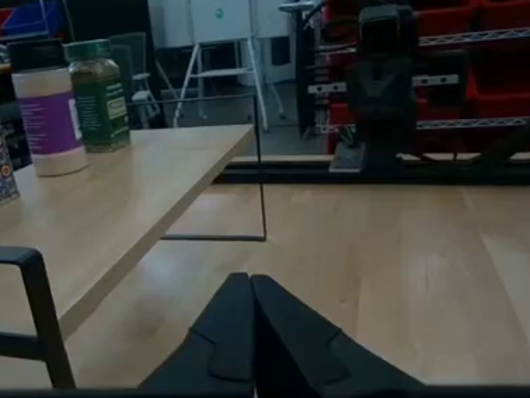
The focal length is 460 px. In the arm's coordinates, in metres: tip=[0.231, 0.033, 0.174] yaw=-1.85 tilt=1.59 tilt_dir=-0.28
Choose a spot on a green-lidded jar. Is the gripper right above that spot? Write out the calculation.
Green-lidded jar: pixel (93, 67)
Going straight down, the gripper lands: below the image
Error right in the image ≈ -0.128 m
Error up in the image ≈ 0.370 m
Image right, in the arm's axes = (cos(yaw), sin(yaw)) = (cos(-1.85), sin(-1.85)) = (-0.276, -0.961)
Image up, in the arm's axes = (-sin(yaw), cos(yaw)) = (0.961, -0.276)
Move = error right × image right + error up × image up = -0.128 × (-0.276, -0.961) + 0.370 × (0.961, -0.276) = (0.391, 0.021) m
Target = tip + move = (0.231, 0.033) + (0.391, 0.021) = (0.622, 0.054) m
Distance to move = √(0.391² + 0.021²) = 0.392 m
Lined up (within 0.02 m)? 0.392 ≥ 0.02, so no
